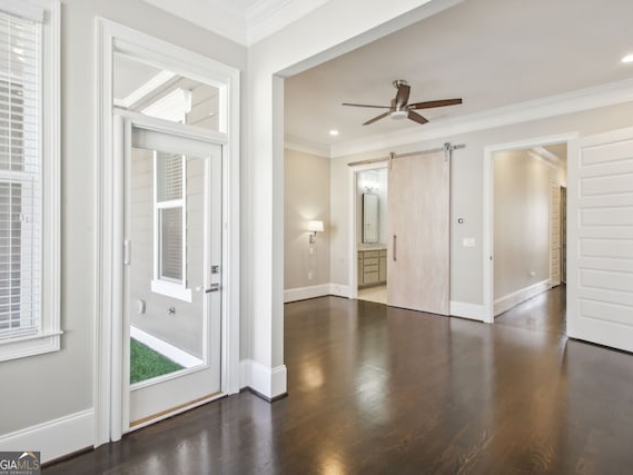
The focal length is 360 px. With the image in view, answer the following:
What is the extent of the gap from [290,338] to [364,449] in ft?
7.37

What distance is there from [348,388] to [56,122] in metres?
2.70

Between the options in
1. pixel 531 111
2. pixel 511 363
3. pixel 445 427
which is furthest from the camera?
pixel 531 111

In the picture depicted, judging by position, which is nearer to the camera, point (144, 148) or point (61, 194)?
point (61, 194)

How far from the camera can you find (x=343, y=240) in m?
6.92

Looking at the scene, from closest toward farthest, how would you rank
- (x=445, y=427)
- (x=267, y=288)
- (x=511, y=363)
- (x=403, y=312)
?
(x=445, y=427) < (x=267, y=288) < (x=511, y=363) < (x=403, y=312)

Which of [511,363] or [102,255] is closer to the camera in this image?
[102,255]

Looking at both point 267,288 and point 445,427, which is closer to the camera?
point 445,427

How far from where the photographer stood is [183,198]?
272 centimetres

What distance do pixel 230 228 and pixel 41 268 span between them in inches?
47.3

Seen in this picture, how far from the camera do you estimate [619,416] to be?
8.09 feet

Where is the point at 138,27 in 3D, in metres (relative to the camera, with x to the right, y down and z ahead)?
(-1.15, -1.36, 2.33)

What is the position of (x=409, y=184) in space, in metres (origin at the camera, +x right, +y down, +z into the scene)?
(1.55, -0.88, 5.84)

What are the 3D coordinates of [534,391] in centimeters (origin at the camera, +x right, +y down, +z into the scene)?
(179, 126, 287)

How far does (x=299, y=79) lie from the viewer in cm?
387

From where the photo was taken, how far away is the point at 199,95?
2881mm

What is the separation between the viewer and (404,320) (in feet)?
16.8

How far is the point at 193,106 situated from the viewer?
283 centimetres

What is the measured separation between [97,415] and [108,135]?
1.69m

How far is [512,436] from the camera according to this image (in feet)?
7.36

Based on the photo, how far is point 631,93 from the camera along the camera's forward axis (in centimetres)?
388

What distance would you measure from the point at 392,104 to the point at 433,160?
1969 millimetres

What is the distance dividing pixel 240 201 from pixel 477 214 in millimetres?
3678
